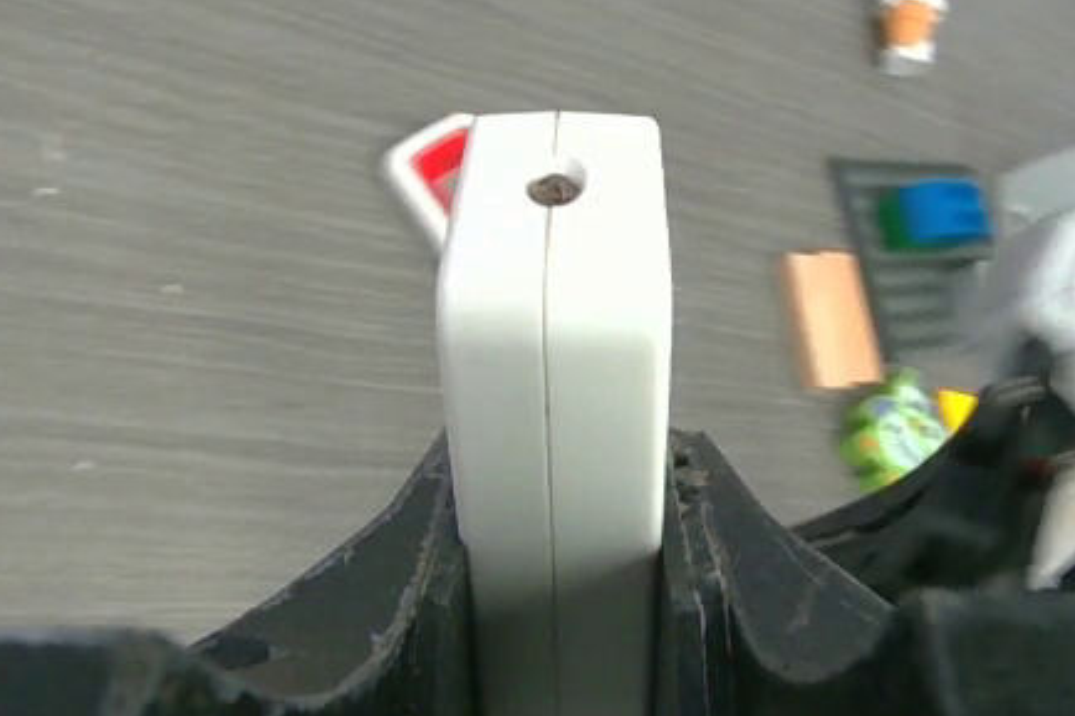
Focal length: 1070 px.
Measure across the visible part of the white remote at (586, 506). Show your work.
Physical size ≈ 1.9 cm
Opposite edges: (456, 506), (665, 506)
Size in the image = 665 - 456 = 209 px
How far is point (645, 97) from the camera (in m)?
0.574
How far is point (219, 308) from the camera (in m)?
0.410
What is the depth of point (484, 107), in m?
0.511
